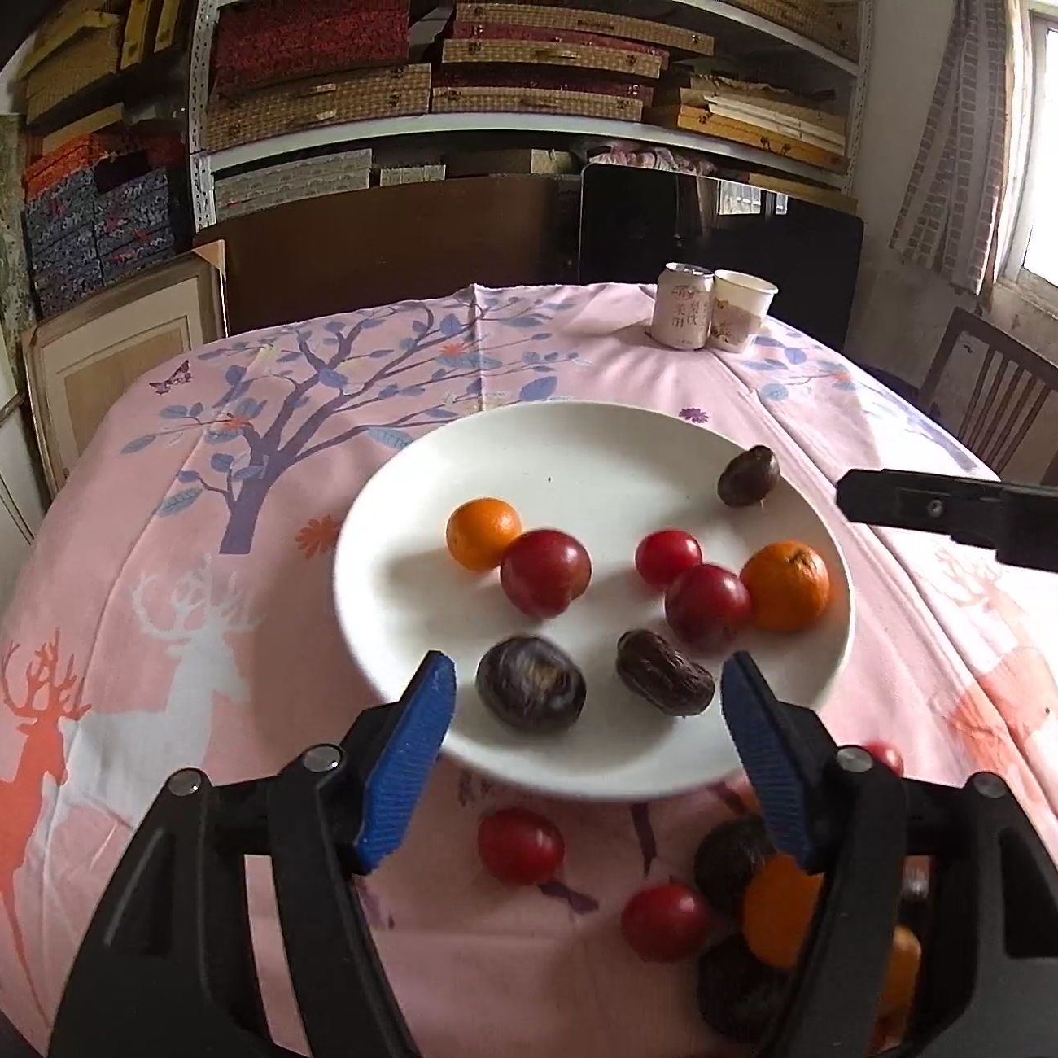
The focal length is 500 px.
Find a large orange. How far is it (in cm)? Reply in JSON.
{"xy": [483, 526], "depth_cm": 23.3}
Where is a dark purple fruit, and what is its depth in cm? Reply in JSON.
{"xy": [528, 681], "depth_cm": 18.5}
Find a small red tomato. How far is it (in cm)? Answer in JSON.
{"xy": [519, 846], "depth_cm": 14.3}
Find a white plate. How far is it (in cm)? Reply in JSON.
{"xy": [609, 475], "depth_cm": 32.2}
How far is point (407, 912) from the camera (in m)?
0.14
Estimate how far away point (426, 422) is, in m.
0.37
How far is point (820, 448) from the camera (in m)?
0.39
